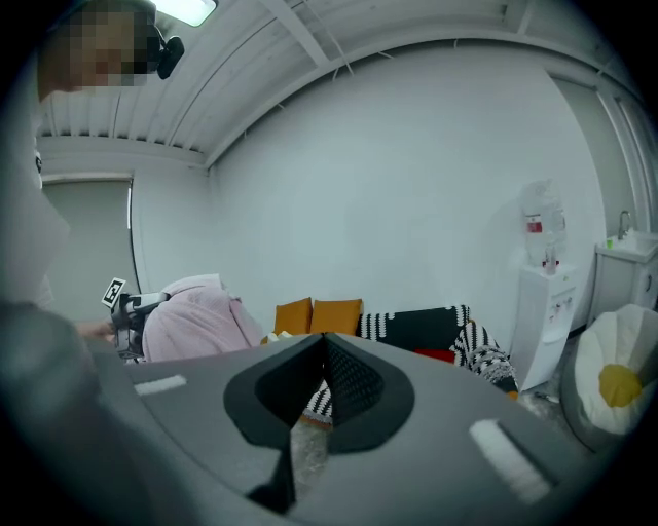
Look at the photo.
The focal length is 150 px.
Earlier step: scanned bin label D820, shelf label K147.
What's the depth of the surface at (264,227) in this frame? about 1.49 m
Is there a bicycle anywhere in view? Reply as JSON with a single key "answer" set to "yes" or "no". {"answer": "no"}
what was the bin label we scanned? D820
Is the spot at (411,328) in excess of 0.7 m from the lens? yep
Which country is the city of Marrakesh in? Morocco
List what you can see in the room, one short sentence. I can see a person, a pink cover, orange cushions, black-and-white patterned fabric, a water dispenser with a bottle on top, a sink and a laundry-style basket or bin with a white lining.
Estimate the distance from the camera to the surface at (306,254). about 1.32 m
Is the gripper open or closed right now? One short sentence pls The gripper is open, with a gap between its jaws.
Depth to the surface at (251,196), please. about 1.52 m
